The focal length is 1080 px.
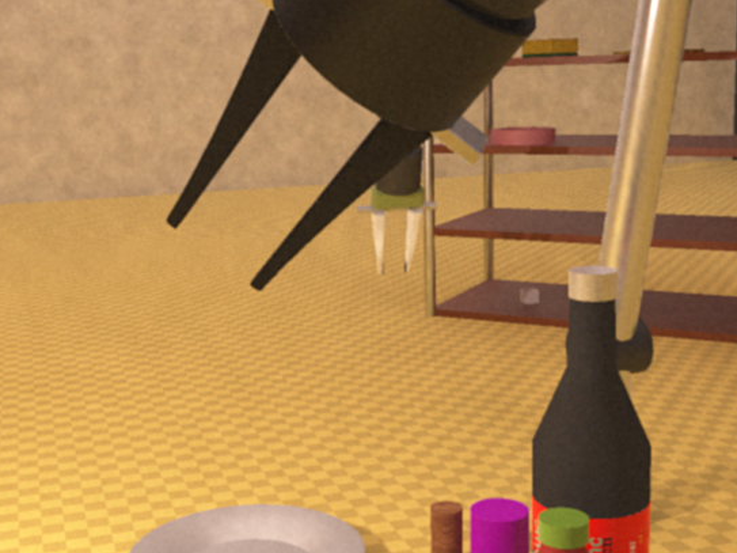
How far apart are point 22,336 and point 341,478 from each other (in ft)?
2.864

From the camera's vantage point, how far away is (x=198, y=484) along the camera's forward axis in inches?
45.31

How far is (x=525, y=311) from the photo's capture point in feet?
6.079

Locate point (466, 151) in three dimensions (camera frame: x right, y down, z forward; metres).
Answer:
(0.035, -0.044, 0.383)

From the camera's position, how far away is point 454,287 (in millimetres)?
2135

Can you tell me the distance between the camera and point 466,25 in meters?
0.334

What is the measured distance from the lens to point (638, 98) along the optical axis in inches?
35.84

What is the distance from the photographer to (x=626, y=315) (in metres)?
0.984

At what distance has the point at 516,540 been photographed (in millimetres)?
886

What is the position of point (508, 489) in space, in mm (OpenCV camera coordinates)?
(144, 219, 1120)

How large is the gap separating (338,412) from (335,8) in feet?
3.520

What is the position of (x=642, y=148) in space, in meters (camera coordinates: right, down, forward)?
(0.233, -0.108, 0.923)

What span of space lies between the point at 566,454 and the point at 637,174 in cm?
33.6

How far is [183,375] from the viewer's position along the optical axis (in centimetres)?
156.2

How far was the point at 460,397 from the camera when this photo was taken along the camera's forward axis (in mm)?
1432
